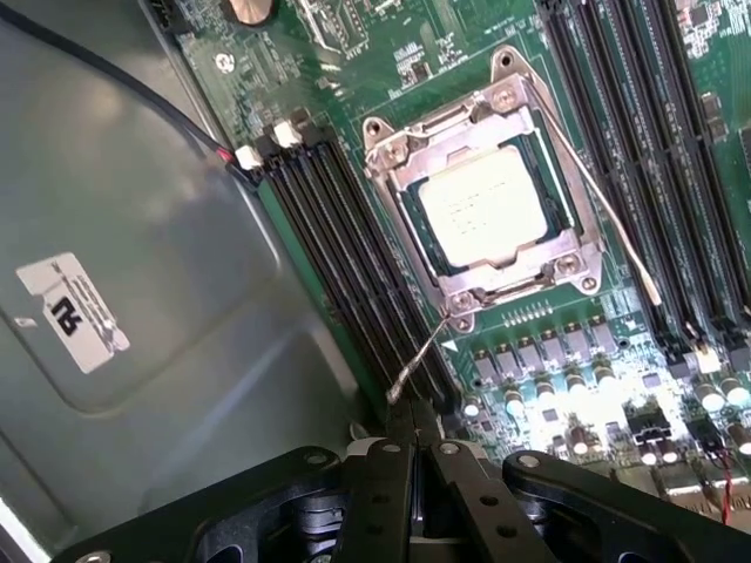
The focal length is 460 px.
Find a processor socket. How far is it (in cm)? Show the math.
Pixel: (484, 198)
Edges: (402, 240), (571, 159)
Size in the image = √((571 − 402)² + (240 − 159)²) = 187 px
Actual size ≈ 7.6 cm
Distance = focal length × actual size / size in the image = 460 × 7.6 / 187 = 18.7 cm
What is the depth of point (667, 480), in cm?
20.7
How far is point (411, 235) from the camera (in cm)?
20.3
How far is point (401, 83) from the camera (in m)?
0.183
